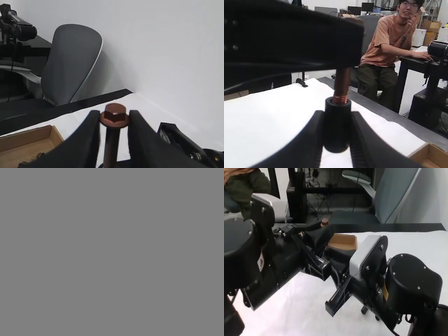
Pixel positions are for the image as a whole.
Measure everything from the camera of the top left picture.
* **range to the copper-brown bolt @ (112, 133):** 11 centimetres
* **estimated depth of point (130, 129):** 11 centimetres
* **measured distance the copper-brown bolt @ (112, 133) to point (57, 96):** 98 centimetres
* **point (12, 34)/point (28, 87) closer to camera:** point (12, 34)
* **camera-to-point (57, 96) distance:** 103 centimetres
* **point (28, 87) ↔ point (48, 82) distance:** 90 centimetres
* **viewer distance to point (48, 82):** 109 centimetres
